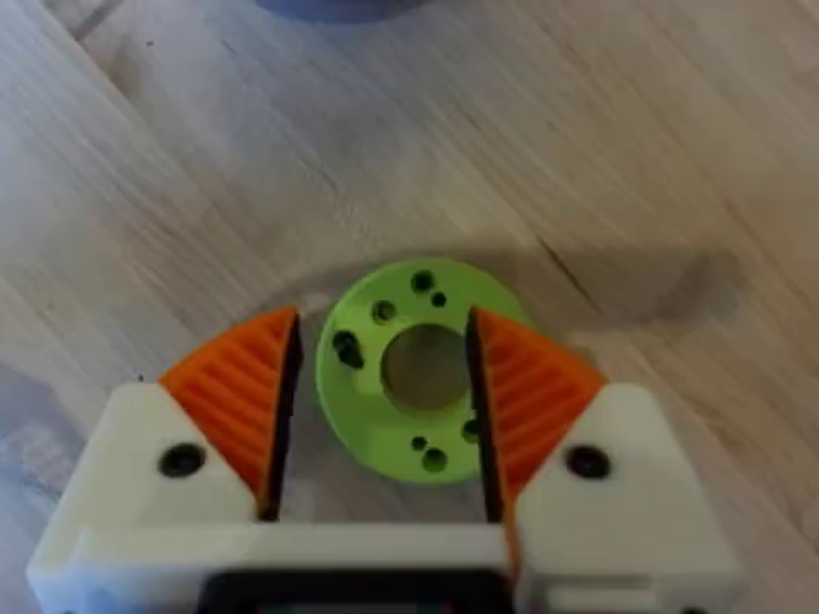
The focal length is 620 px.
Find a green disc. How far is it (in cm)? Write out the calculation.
Position in the image: (410, 393)
Edge pixels: (377, 471), (446, 260)
Size in the image = sqrt((446 - 377)^2 + (471 - 260)^2) = 222 px
True size: about 8.6 cm
Distance from the camera = focal length * true size / size in the image = 620 * 8.6 / 222 = 24.0 cm
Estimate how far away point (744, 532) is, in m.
0.255
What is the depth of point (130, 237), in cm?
26.5
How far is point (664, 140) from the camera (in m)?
0.253
